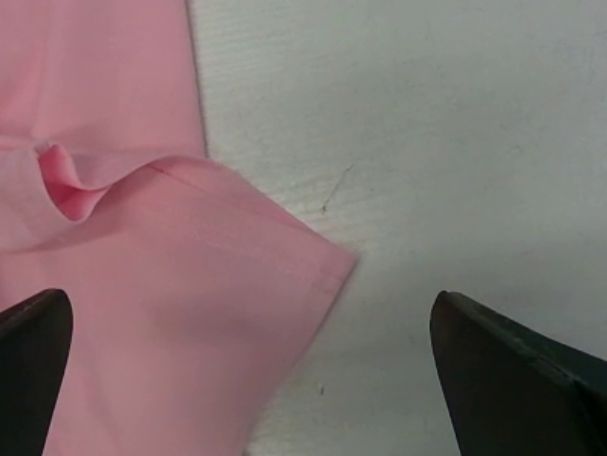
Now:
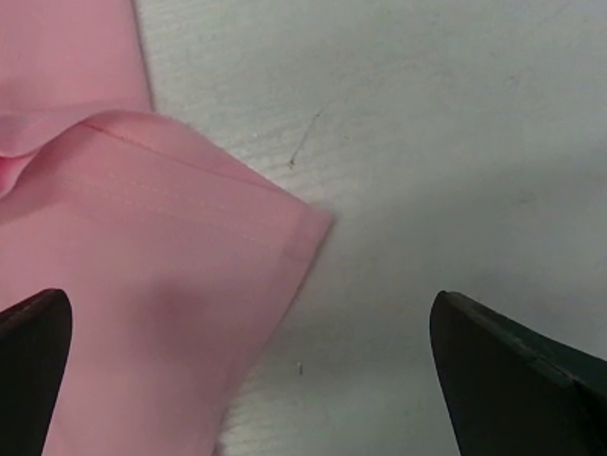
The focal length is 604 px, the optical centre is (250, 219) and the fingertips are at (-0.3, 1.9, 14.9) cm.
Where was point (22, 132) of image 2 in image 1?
[98, 169]
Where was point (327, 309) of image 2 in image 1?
[349, 338]
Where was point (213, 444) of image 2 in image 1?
[241, 451]
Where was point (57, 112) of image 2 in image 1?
[126, 154]
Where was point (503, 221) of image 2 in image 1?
[506, 269]
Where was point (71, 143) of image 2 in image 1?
[137, 181]
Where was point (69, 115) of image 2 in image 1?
[137, 157]
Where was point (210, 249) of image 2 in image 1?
[249, 279]
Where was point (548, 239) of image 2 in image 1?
[544, 287]
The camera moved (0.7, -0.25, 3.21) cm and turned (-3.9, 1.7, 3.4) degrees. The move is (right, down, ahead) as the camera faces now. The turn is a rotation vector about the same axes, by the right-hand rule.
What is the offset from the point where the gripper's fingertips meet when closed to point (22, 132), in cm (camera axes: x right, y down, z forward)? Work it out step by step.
In image 1: (98, 169)
Lens distortion: small
With the camera's turn undone = (98, 169) rotated by (3.9, -1.7, -3.4) degrees = (74, 137)
Parallax in x = 74 - 22 = 52 px
Pixels from centre = 74 - 250 = -176 px
Depth = (focal length * move right - pixels from centre * move ahead) / parallax = (604 * 0.7 - (-176) * 3.21) / 52 = (422.8 - (-564.96)) / 52 = 987.76 / 52 = 19.0 cm
Right of the camera = (x - centre x) * depth / focal length = (22 - 250) * 19.0 / 604 = -7.2 cm
Down from the camera = (y - centre y) * depth / focal length = (132 - 219) * 19.0 / 604 = -2.7 cm
Offset = (right, down, depth) - fingertips = (-7.2, -2.7, 19.0) - (-0.3, 1.9, 14.9) = (-6.9, -4.6, 4.1) cm
Between the fingers? no
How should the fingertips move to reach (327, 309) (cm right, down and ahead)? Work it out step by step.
In image 1: (349, 338)
Lens distortion: small
With the camera's turn undone = (349, 338) rotated by (3.9, -1.7, -3.4) degrees = (335, 290)
Parallax in y = 290 - 309 = -19 px
Pixels from centre = 290 - 219 = 71 px
Depth = (focal length * move down - pixels from centre * move ahead) / parallax = (604 * (-0.25) - 71 * 3.21) / (-19) = (-151 - 227.91) / (-19) = -378.91 / (-19) = 19.9 cm
Right of the camera = (x - centre x) * depth / focal length = (327 - 250) * 19.9 / 604 = 2.5 cm
Down from the camera = (y - centre y) * depth / focal length = (309 - 219) * 19.9 / 604 = 3.0 cm
Offset = (right, down, depth) - fingertips = (2.5, 3.0, 19.9) - (-0.3, 1.9, 14.9) = (2.8, 1.1, 5.0) cm
Between the fingers? no
